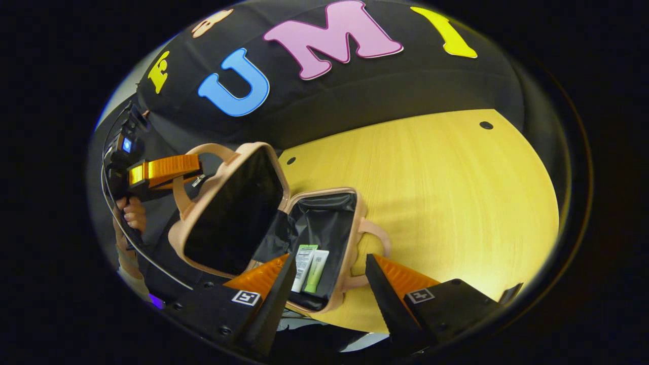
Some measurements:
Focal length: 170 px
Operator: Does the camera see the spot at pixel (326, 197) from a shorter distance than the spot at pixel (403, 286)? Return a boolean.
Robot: False
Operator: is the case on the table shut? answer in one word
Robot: no
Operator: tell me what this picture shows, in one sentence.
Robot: a fisheye view from a gripper shows a small open pinkish case with a couple of tubes or packets inside, on a light wooden table in front of a black cloth with colourful letters.
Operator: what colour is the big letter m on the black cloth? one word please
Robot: pink
